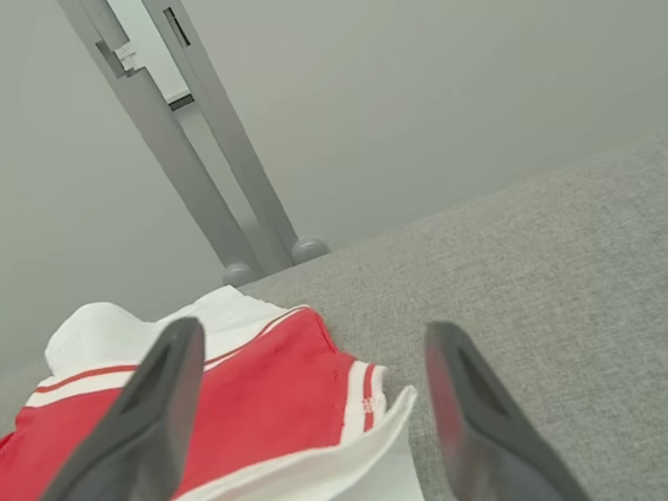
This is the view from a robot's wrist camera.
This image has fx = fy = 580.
### Checking: how far is the spot at pixel [173, 41] from my camera right now? Give it in cm. Leave out the unit.
52.1

### Checking: how far is the spot at pixel [642, 222] from my camera right now? Give it in cm. Leave out the unit.
24.6

### Checking: how far is the spot at pixel [302, 79] from my camera right now? Give it in cm. Leave out the unit.
54.5

### Checking: how far is the spot at pixel [297, 59] from my camera right now? Give it in cm. Leave out the unit.
53.6

